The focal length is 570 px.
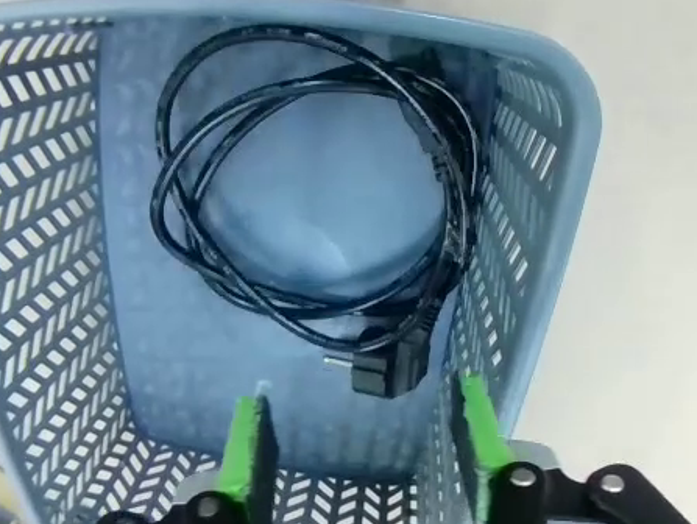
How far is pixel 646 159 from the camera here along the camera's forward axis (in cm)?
25.3

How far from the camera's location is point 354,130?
26.5 centimetres

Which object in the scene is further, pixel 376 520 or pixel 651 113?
pixel 376 520

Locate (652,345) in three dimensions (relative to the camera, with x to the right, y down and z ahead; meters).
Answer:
(0.179, 0.048, 0.298)

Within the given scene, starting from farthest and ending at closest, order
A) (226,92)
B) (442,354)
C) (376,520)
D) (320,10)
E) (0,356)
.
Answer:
(376,520) → (442,354) → (226,92) → (0,356) → (320,10)

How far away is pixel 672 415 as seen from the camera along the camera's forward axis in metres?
0.32

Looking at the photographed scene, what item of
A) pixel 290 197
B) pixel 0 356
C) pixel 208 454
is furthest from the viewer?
pixel 208 454

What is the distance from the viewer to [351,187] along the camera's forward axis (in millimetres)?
278

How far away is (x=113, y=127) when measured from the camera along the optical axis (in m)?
0.28

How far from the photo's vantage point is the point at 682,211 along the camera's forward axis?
10.26 inches

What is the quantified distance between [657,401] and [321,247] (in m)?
0.23

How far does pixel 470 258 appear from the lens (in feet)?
0.86

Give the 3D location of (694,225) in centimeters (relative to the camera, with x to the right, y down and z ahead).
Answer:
(18.4, -2.1, 26.3)

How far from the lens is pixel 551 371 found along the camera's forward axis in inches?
12.39

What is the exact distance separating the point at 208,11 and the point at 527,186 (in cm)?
10.9

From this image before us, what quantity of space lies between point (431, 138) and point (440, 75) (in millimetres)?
29

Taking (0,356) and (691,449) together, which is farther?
(691,449)

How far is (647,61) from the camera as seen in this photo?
0.23 m

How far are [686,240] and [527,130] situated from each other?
15.4 cm

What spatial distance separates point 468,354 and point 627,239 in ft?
0.36

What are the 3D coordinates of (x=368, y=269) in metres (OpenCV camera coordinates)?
(0.011, 0.004, 0.297)

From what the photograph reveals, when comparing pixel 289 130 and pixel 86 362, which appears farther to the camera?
pixel 86 362

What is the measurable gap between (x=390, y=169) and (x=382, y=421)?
16.1cm
